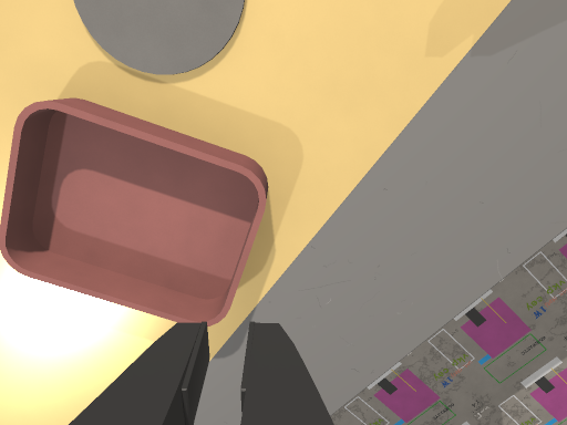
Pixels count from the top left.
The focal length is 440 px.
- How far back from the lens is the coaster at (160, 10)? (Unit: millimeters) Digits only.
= 258
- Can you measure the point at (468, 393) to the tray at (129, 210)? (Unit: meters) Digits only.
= 1.295
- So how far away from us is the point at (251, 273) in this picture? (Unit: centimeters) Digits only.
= 31.2
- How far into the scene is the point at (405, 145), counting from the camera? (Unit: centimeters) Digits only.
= 28.5
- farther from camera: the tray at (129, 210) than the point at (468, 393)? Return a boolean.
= False
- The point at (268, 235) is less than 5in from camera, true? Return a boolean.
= False
